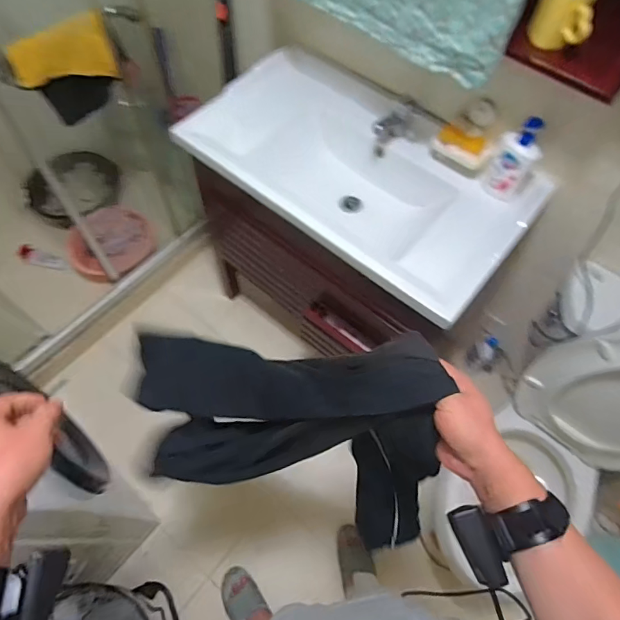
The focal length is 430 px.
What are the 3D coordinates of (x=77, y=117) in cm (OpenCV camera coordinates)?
(-64.7, -53.6, 121.2)

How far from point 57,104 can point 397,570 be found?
156.2 cm

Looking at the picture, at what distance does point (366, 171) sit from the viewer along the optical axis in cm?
117.6

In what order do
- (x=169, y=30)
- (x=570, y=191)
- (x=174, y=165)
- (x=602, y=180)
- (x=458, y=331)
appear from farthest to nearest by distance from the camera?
1. (x=174, y=165)
2. (x=458, y=331)
3. (x=169, y=30)
4. (x=570, y=191)
5. (x=602, y=180)

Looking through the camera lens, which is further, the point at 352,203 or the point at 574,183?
the point at 352,203

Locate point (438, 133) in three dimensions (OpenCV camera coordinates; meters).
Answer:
(0.322, -0.442, 1.086)

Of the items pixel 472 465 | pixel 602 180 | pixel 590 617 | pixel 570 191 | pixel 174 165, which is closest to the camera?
pixel 590 617

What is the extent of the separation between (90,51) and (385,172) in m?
0.806

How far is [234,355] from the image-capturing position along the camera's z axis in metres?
0.670

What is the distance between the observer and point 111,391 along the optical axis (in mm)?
1730

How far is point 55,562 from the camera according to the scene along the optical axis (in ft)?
1.194

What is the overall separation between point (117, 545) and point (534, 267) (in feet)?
4.641

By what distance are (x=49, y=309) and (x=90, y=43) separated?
125.4 centimetres

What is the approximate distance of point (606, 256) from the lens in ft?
3.418

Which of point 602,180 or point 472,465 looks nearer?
point 472,465

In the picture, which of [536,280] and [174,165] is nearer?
[536,280]

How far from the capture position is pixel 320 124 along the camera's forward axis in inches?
45.92

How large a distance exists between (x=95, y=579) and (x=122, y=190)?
1.486 meters

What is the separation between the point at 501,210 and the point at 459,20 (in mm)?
431

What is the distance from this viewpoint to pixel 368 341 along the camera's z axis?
1251 millimetres

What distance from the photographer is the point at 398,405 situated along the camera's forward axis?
1.627ft

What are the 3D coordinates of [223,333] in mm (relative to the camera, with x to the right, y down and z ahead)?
(-368, 99, 1837)

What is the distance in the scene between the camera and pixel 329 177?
1.200 meters
